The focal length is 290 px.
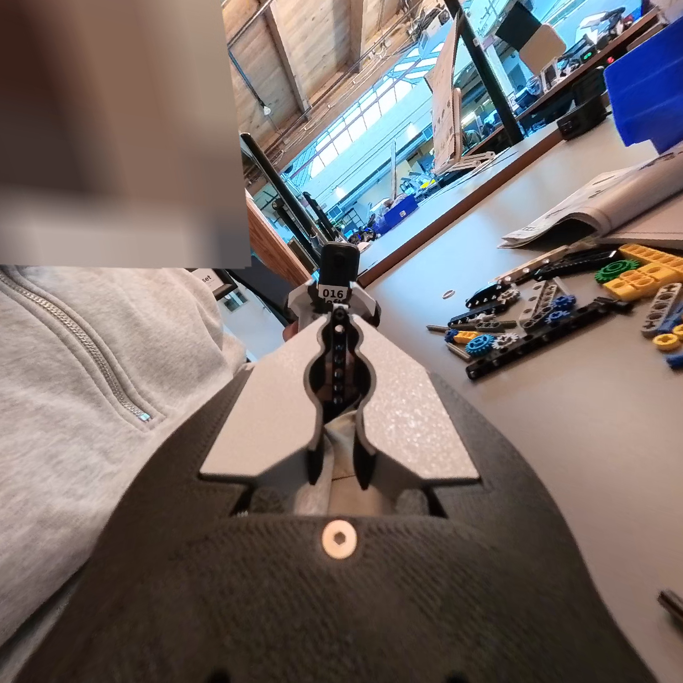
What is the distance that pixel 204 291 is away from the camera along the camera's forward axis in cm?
34.7

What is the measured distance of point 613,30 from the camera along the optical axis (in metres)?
1.808

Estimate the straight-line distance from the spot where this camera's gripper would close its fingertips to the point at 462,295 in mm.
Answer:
230

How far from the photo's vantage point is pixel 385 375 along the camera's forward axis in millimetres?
93

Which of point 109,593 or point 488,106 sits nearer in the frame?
point 109,593

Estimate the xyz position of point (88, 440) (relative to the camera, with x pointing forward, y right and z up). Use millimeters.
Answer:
(172, -152, -60)

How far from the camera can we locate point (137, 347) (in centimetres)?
23.4

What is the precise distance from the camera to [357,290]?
20.0 centimetres

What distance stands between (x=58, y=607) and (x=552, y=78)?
131.17 inches

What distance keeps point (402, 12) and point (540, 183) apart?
261.00 inches

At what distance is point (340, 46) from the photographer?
4.523 m

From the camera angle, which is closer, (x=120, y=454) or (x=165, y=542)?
(x=165, y=542)

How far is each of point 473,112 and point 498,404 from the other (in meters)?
6.047

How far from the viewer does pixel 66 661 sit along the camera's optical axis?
40mm

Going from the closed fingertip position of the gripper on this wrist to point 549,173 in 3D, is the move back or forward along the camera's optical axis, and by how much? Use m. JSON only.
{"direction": "forward", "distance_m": 0.363}

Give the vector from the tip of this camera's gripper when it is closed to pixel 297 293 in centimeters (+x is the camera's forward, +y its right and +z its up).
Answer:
(6.0, -3.3, 2.1)

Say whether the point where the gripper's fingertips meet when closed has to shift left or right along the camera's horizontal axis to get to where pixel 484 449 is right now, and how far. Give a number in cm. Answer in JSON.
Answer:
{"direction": "right", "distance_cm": 3.5}

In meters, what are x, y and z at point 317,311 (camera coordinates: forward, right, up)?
(0.265, -0.022, 0.027)

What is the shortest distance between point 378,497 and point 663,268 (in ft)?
0.736

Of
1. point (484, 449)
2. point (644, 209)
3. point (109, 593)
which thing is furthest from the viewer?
point (644, 209)

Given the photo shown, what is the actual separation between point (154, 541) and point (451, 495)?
58mm

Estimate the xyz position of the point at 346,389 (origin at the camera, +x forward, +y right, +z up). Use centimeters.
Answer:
(30.1, 0.5, -5.1)

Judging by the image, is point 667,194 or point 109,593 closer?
point 109,593

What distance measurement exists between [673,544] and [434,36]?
7.015 meters

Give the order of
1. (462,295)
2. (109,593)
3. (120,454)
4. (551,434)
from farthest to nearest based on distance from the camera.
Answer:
(462,295)
(120,454)
(551,434)
(109,593)

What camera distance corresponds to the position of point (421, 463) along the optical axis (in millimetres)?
67

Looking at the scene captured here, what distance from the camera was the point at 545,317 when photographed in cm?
19.1
